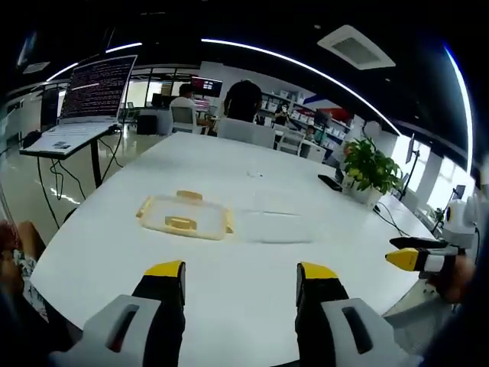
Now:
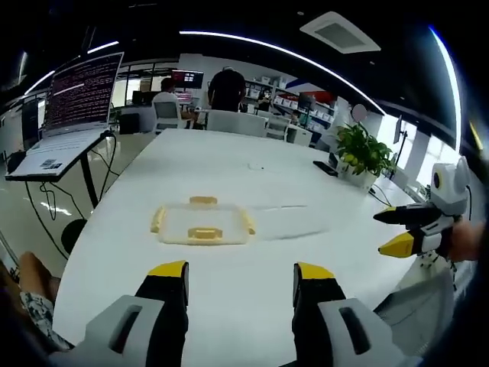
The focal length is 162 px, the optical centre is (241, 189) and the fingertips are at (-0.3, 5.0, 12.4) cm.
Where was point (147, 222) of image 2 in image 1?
[135, 208]
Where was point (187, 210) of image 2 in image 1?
[172, 202]
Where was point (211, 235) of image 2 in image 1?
[185, 225]
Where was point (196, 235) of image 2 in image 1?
[172, 224]
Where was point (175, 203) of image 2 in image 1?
[163, 195]
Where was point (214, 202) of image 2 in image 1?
[199, 198]
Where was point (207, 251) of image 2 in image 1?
[183, 242]
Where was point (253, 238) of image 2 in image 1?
[230, 237]
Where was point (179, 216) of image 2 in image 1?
[164, 207]
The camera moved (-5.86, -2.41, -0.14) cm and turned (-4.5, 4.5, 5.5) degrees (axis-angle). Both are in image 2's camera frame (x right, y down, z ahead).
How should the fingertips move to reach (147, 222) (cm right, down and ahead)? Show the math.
Same point in image 1: (135, 208)
Lens distortion: too large to triangulate
Depth by eye ≈ 28.0 cm
Right of the camera ≈ -18.8 cm
Down from the camera ≈ 6.5 cm
Offset = (right, down, depth) − fingertips = (-18.8, 6.5, 28.0) − (-0.3, 5.0, 12.4) = (-18.5, 1.5, 15.6) cm
Between the fingers? no
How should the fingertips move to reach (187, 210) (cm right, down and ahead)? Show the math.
Same point in image 1: (172, 202)
Lens distortion: small
Without the rotation = (172, 202) rotated by (4.5, -4.5, -5.5) degrees = (158, 197)
Shift in x = 158 − 187 = -29 px
Pixels from centre = 158 − 241 = -83 px
Depth = (focal length × move right − pixels from centre × move ahead) ÷ shift = (162 × (-5.86) − (-83) × (-0.14)) ÷ (-29) = (-949.32 − 11.62) ÷ (-29) = -960.94 ÷ (-29) = 33.1 cm
Right of the camera ≈ -11.6 cm
Down from the camera ≈ 4.5 cm
Offset = (right, down, depth) − fingertips = (-11.6, 4.5, 33.1) − (-0.3, 5.0, 12.4) = (-11.3, -0.5, 20.7) cm
Between the fingers? no
